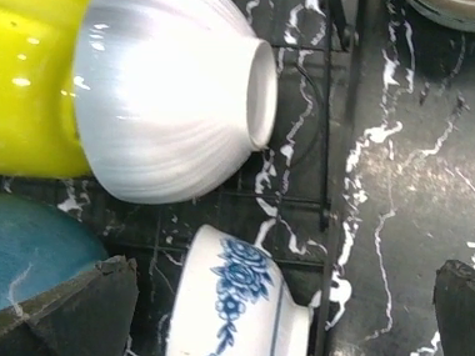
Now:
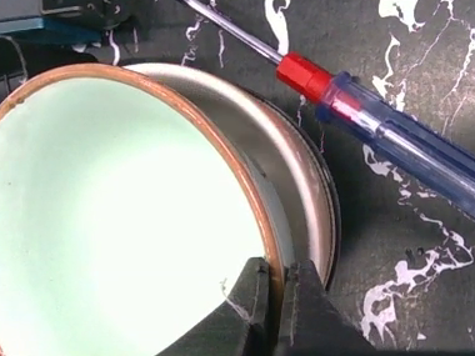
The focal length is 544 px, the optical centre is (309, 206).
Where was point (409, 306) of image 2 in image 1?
out of view
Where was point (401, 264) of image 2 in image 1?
out of view
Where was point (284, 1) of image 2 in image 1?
out of view
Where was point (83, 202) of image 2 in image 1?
out of view
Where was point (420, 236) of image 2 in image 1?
out of view
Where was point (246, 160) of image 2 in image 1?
out of view
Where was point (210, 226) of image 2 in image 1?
out of view
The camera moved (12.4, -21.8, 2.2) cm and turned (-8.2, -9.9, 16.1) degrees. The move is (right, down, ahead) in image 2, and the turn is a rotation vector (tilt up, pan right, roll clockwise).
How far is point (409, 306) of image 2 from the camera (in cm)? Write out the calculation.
Match in image 1: out of view, so can't triangulate
Depth ≈ 25.0 cm
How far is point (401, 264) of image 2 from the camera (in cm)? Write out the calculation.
Match in image 1: out of view, so can't triangulate
Depth ≈ 24.9 cm
